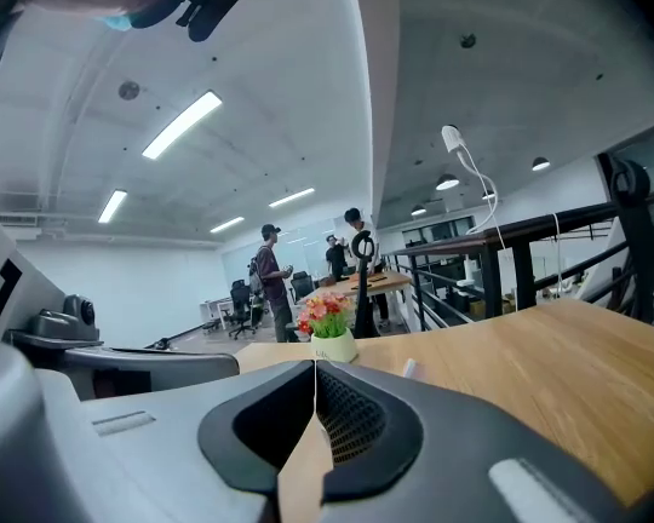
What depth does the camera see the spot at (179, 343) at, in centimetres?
346.2 cm
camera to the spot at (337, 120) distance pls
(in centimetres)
289.0 cm
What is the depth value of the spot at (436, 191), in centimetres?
521.8 cm
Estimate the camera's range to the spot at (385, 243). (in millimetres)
6345 mm
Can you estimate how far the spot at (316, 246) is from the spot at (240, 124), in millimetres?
3417 mm
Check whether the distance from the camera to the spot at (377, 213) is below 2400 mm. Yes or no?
no
